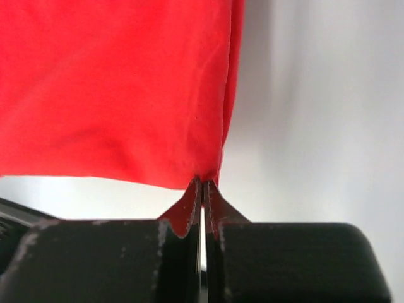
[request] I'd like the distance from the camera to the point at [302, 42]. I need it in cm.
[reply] 17.7cm
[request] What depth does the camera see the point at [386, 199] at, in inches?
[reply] 7.7in
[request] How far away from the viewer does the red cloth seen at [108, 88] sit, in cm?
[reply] 22.0cm
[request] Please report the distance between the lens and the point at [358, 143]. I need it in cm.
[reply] 18.7cm
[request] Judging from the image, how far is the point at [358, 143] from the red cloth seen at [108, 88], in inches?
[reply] 8.4in
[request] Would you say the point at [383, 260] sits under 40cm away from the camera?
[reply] yes
